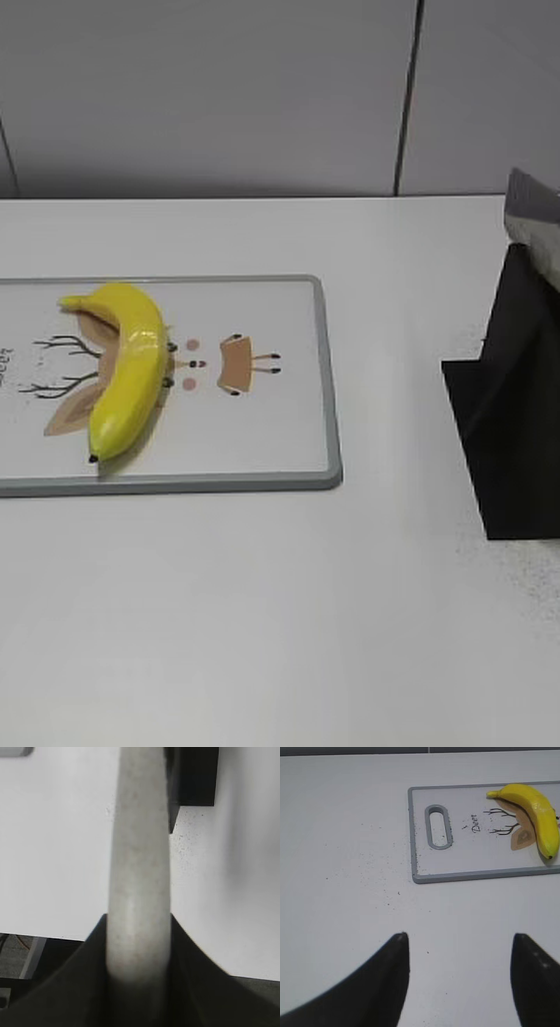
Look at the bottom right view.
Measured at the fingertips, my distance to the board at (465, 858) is 0.330 m.
